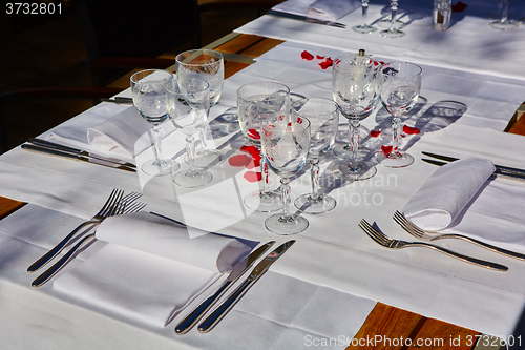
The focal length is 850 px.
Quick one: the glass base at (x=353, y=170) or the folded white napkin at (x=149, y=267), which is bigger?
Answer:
The folded white napkin
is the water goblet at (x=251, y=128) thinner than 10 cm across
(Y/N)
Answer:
Y
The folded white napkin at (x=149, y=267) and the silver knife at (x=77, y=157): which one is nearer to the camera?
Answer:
The folded white napkin
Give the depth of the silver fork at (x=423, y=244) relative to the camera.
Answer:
About 104.2 cm
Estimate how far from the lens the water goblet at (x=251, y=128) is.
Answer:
About 115.1 cm
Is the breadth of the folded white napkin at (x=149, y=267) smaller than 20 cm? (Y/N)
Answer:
Y
